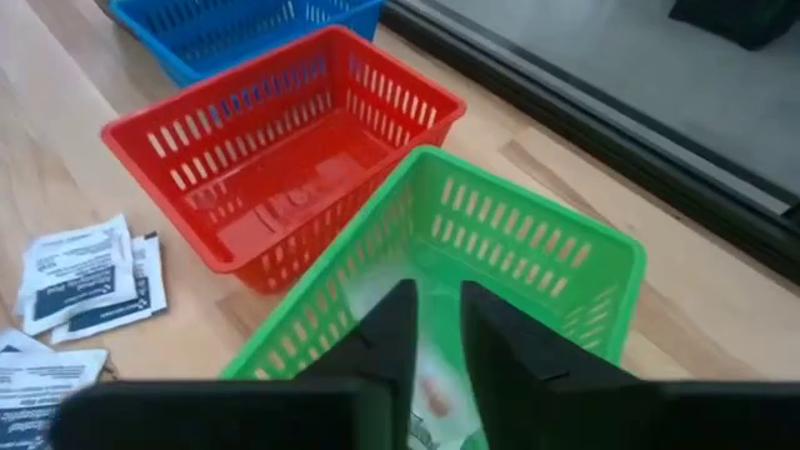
quick check: the green basket at 451,225 left or right of the tool tip

Hmm, right.

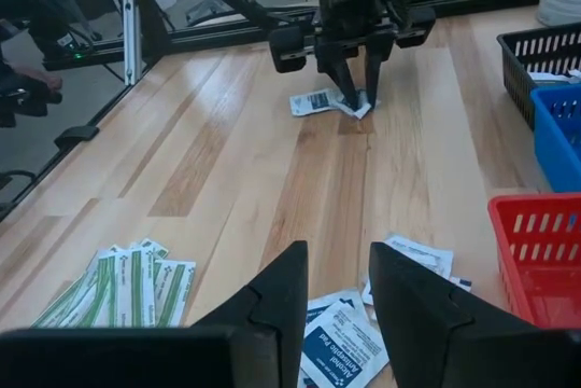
quick check: the red basket at 571,236 left or right of the tool tip

Hmm, right.

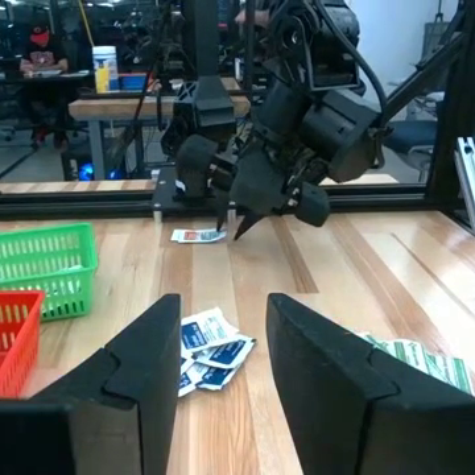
quick check: the green basket at 36,259 left or right of the tool tip

Hmm, left.

